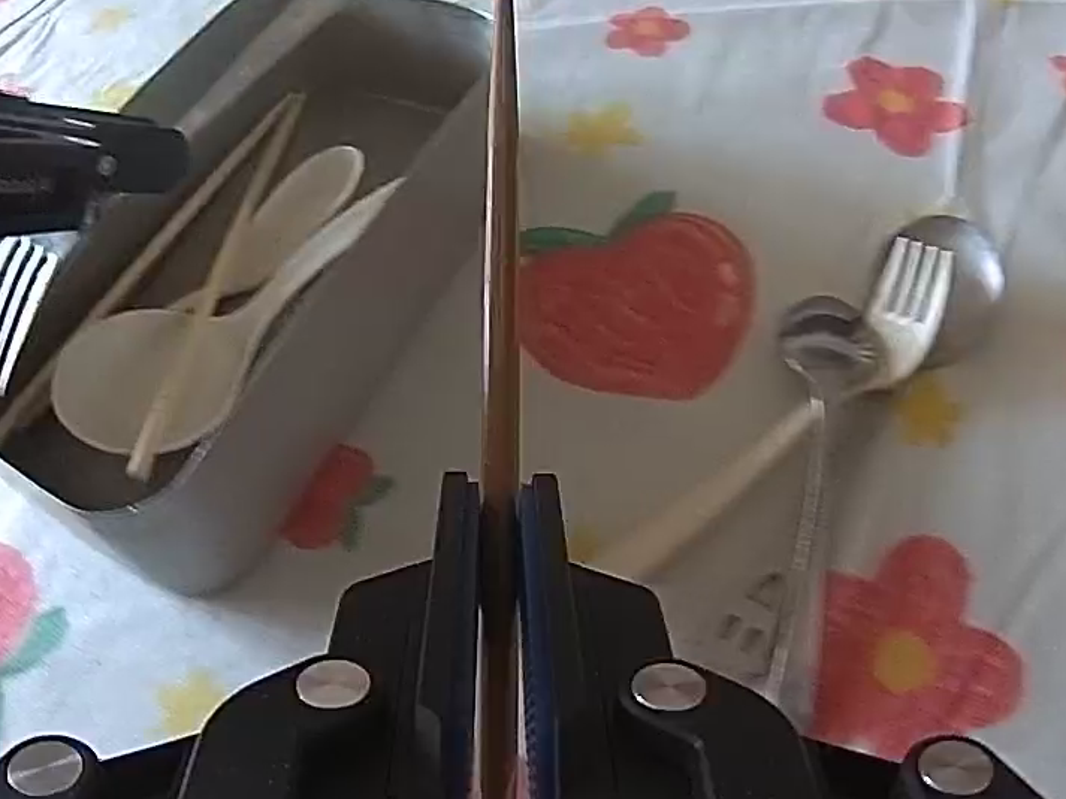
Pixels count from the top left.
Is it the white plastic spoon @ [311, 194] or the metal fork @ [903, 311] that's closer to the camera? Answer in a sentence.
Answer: Comparing how far the white plastic spoon @ [311, 194] and the metal fork @ [903, 311] are from the camera, the nearer is the metal fork.
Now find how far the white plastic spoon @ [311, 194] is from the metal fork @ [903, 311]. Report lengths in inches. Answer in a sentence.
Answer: The estimated distance from the white plastic spoon @ [311, 194] to the metal fork @ [903, 311] is 7.7 inches.
